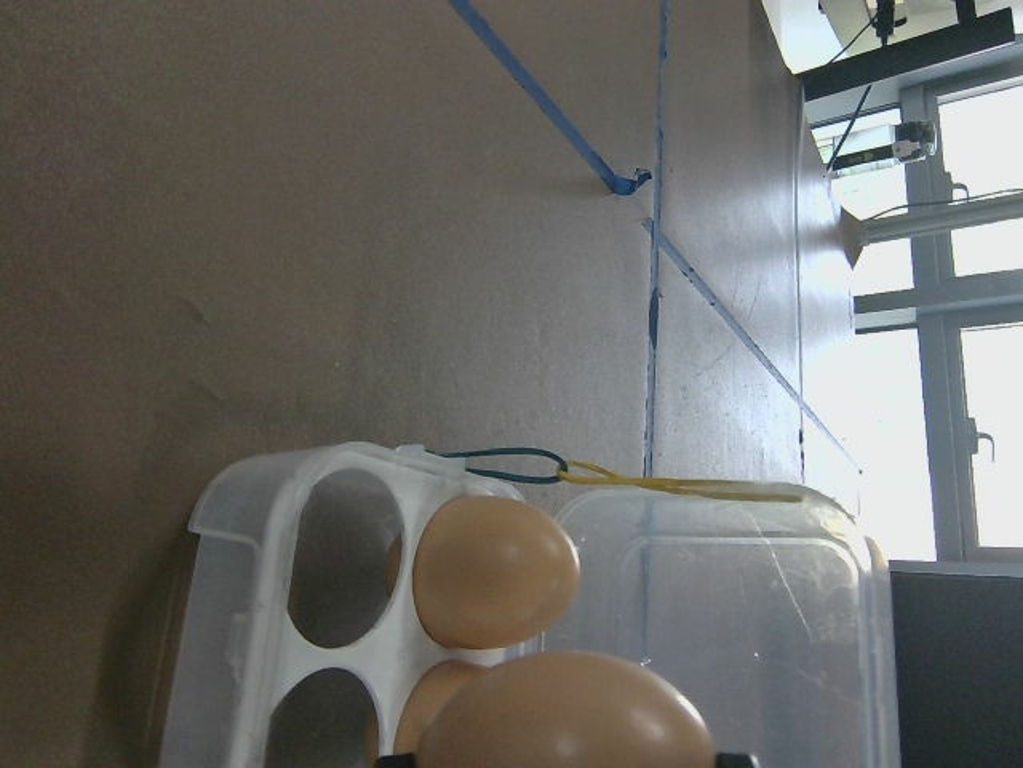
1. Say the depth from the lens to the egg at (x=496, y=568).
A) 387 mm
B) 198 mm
B)
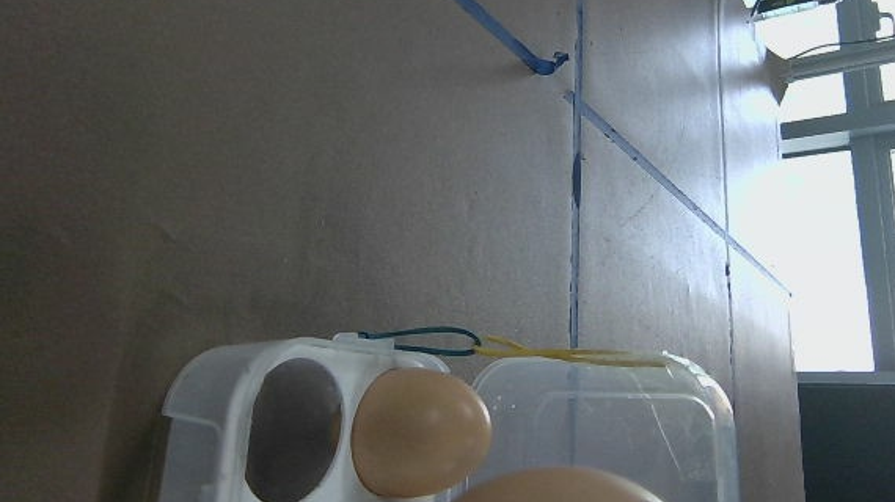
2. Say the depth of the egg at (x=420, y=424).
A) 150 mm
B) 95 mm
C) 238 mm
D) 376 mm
C)
